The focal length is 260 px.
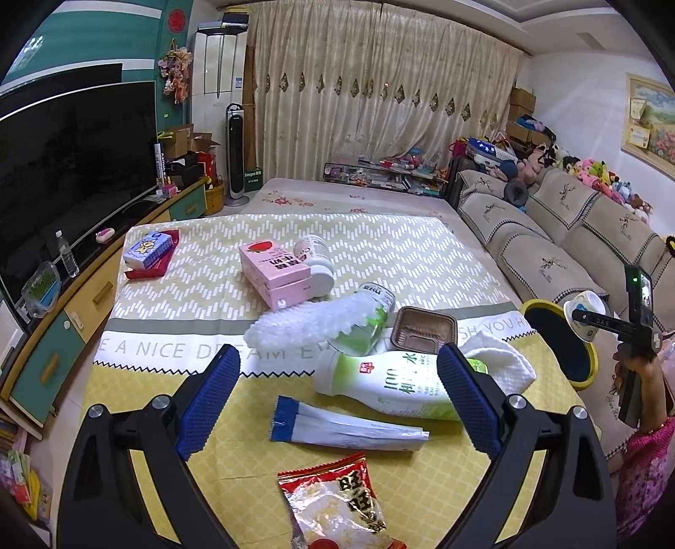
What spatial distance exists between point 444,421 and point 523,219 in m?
1.87

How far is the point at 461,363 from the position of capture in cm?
9.0

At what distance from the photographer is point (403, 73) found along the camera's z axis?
1.96 m

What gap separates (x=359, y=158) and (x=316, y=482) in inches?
110.19

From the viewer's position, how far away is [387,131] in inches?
95.28

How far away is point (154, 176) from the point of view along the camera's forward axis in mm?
1416

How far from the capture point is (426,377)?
0.18 metres

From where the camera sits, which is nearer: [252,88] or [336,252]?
[336,252]

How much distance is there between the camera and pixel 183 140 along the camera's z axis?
150.3cm

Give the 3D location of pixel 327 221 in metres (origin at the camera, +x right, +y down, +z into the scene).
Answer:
(-0.013, -0.097, 0.437)

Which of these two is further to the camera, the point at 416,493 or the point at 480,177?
the point at 480,177

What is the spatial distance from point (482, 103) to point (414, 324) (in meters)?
3.00

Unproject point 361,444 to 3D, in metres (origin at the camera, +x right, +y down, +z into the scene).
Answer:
(0.020, 0.124, 0.165)

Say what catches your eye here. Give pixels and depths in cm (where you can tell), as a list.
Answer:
- worktop [236,443]: 16.8 cm
- pink carton [274,270]: 26.3 cm
- red snack bag [338,503]
- blue-ended sachet [338,427]: 17.3 cm
- green-and-white bottle [392,389]: 18.1 cm
- brown tray [424,330]: 27.4 cm

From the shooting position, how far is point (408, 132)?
2382 millimetres

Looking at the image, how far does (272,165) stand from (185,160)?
3.827 ft

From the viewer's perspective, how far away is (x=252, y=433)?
178mm
